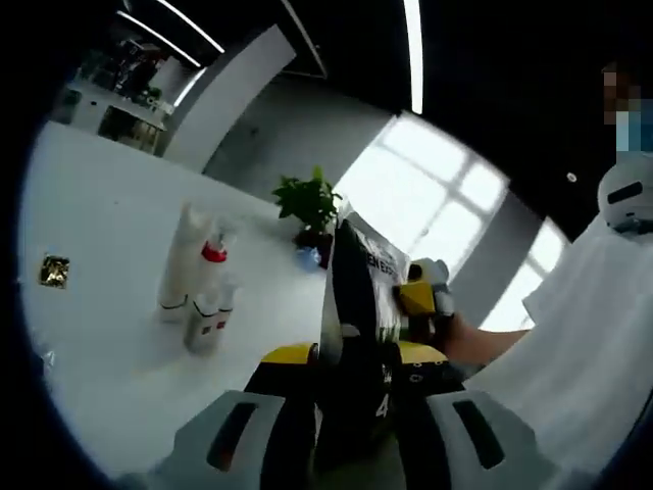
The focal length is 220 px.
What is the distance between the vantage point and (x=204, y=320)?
20.7cm

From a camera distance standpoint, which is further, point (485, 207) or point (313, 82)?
point (313, 82)

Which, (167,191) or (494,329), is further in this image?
(494,329)

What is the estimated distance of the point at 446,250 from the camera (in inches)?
86.03

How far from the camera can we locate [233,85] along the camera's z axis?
1.71m

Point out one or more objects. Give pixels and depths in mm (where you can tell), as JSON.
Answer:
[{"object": "small gold square", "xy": [53, 271]}, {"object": "white table", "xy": [112, 204]}, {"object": "potted plant", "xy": [309, 199], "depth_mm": 1026}]

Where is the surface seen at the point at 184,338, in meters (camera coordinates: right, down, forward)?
(-0.234, 0.125, 0.225)

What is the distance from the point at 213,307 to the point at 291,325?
10.47 inches

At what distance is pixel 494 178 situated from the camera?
205.8cm

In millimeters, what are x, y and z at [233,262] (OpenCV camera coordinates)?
(-301, 30, 512)

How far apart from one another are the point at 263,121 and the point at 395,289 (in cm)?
342.1

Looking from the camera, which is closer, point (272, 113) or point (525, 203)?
point (525, 203)

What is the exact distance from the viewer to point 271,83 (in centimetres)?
267.0

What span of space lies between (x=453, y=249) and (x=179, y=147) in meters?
3.39

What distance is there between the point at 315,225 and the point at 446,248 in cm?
167.2

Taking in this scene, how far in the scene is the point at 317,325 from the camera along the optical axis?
54.0cm

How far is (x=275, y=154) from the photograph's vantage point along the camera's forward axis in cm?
258.0

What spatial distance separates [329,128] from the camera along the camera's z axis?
2.48 m
